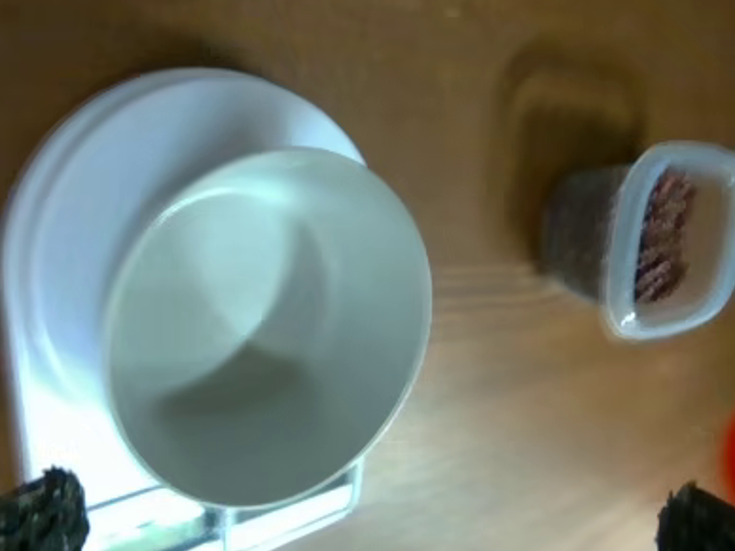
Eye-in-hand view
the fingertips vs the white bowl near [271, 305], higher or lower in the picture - Lower.
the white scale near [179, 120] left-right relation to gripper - Left.
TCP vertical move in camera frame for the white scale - Up.
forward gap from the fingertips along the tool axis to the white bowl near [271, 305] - 0.147 meters.
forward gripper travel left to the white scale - 0.140 meters.
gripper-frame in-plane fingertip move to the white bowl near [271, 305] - Left by 0.044 meters; down by 0.038 meters.
